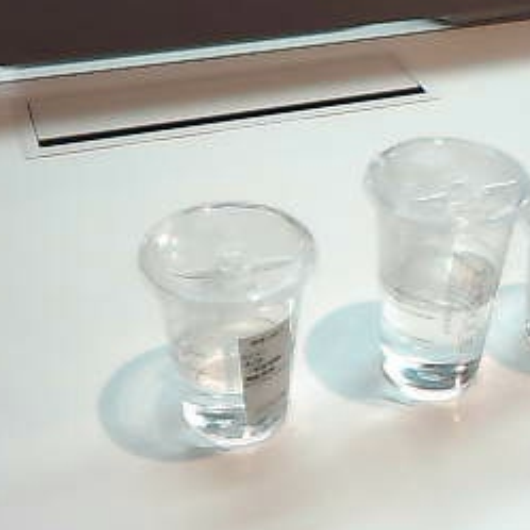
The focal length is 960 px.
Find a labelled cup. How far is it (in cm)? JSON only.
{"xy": [228, 265], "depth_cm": 51.7}
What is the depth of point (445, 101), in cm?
96.3
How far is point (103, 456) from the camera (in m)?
0.563
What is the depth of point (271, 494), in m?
0.545
